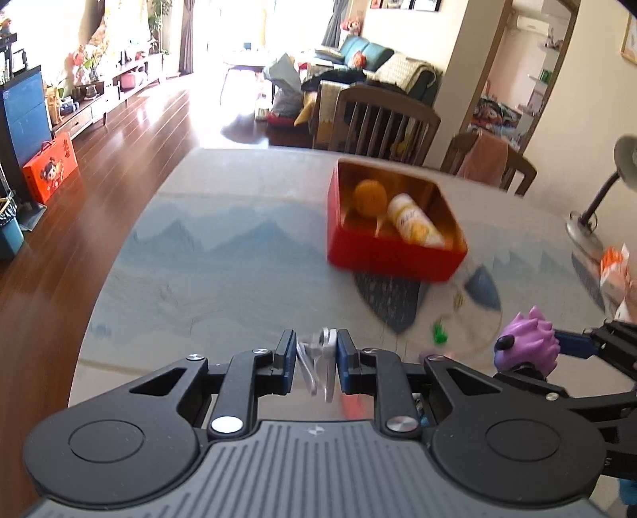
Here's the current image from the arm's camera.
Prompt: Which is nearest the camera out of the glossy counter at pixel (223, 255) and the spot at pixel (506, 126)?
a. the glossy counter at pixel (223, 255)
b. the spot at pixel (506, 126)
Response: a.

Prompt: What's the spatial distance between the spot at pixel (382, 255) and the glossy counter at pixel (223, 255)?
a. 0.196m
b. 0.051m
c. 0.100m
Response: a.

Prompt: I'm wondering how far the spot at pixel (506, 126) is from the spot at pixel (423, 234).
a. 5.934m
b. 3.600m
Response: b.

